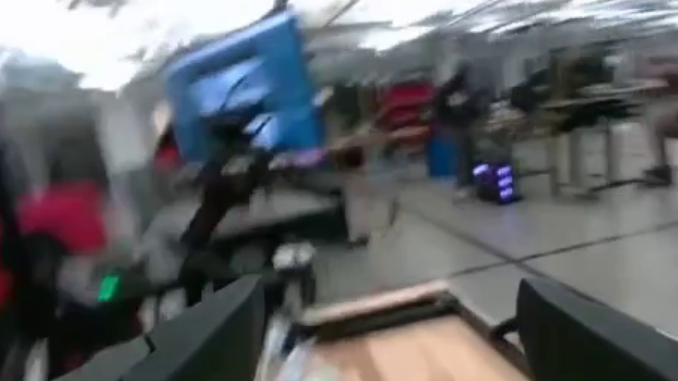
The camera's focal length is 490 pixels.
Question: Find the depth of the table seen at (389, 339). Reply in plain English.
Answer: The range from the camera to the table seen at (389, 339) is 870 mm.

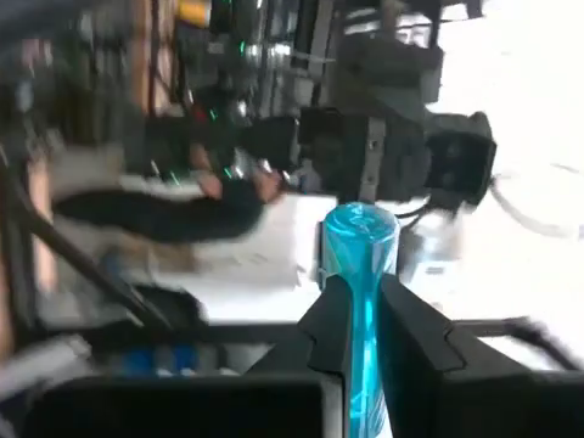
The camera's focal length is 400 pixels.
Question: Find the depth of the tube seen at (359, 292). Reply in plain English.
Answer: The range from the camera to the tube seen at (359, 292) is 96 mm.

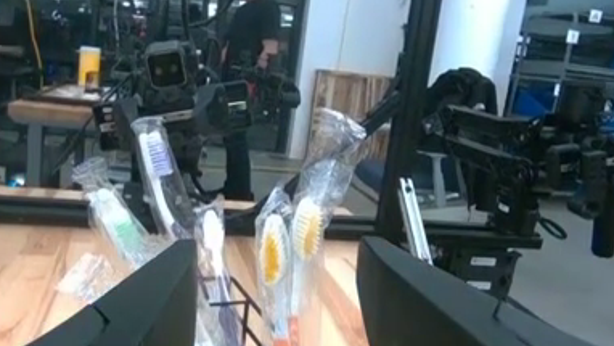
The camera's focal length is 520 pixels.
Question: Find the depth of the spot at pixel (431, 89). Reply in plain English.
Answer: The range from the camera to the spot at pixel (431, 89) is 3148 mm.

